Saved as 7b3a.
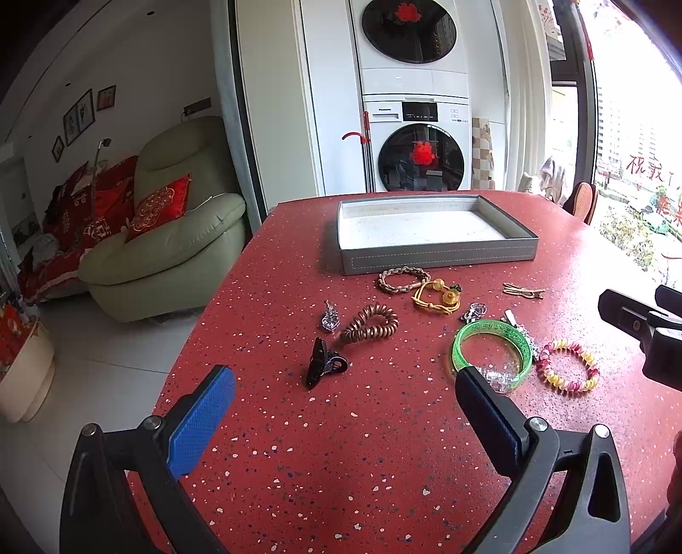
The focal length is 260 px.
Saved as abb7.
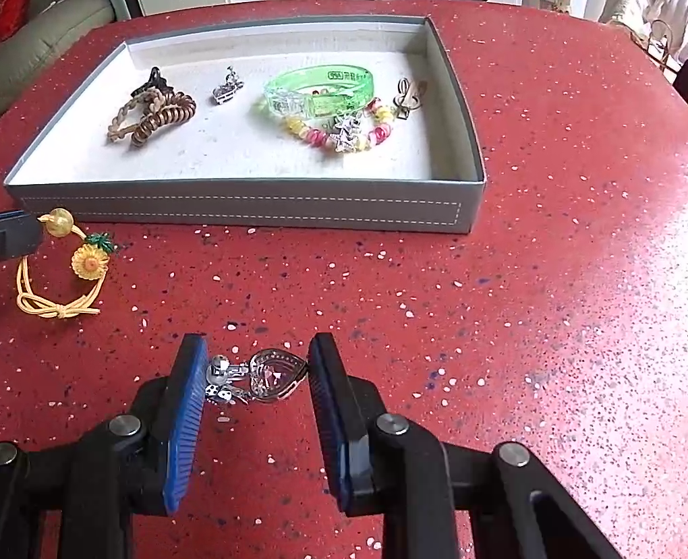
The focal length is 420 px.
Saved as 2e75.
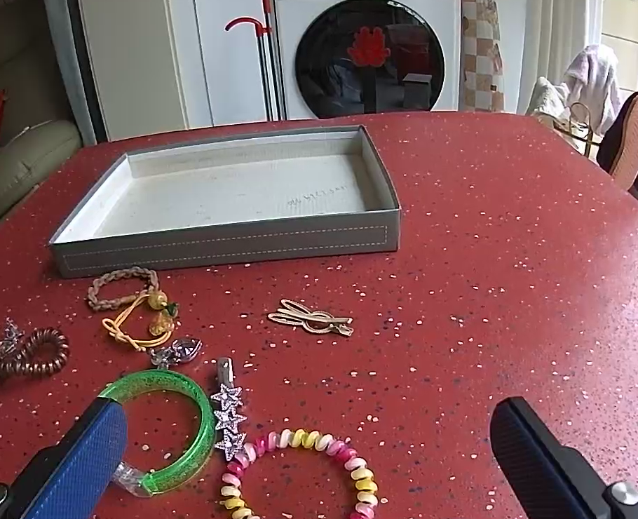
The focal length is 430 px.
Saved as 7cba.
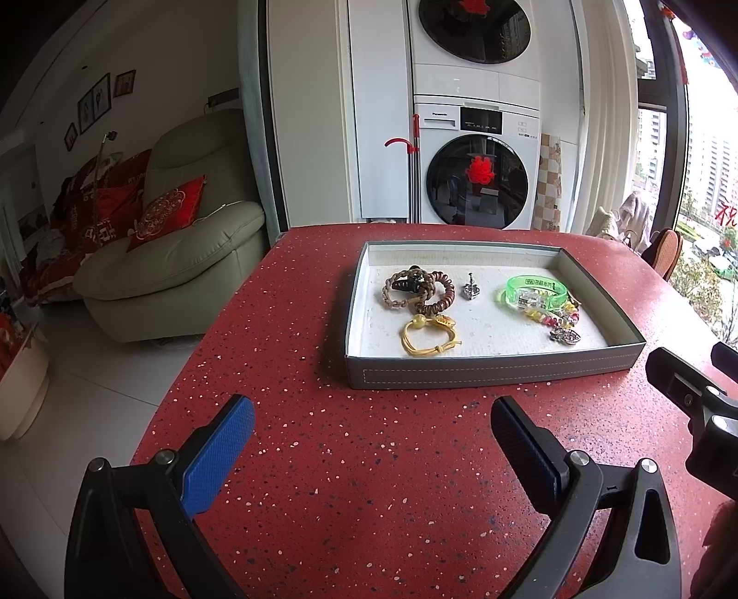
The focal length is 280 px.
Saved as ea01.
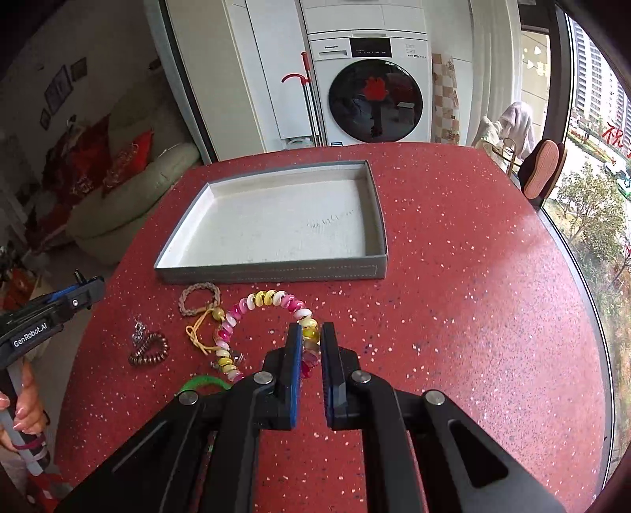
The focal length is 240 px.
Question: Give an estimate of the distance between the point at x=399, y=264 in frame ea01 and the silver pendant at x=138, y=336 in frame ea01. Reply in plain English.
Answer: Close to 340 millimetres.

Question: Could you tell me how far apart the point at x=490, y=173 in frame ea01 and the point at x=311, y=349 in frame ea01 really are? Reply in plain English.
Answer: My estimate is 486 millimetres.

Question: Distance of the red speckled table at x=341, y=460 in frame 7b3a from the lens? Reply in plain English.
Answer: The depth is 154 millimetres.

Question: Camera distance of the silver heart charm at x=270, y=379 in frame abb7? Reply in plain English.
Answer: It's about 123 millimetres away.

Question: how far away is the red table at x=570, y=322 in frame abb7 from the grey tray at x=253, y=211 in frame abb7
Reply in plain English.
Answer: The distance is about 174 millimetres.

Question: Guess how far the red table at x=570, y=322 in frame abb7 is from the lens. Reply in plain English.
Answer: Close to 185 millimetres.

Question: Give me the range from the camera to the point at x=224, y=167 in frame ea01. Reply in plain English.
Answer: About 533 millimetres.

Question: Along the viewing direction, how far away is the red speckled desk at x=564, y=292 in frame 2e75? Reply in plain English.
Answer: Roughly 283 millimetres.

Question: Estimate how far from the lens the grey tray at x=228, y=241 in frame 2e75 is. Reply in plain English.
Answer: Depth: 323 millimetres.

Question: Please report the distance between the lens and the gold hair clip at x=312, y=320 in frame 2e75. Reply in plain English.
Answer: It's about 276 millimetres away.

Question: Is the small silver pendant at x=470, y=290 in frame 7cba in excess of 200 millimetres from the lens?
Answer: yep

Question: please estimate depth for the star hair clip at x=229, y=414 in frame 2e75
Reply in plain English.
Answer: 211 millimetres or so.

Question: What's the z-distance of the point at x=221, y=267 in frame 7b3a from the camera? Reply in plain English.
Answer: It's roughly 1012 millimetres from the lens.

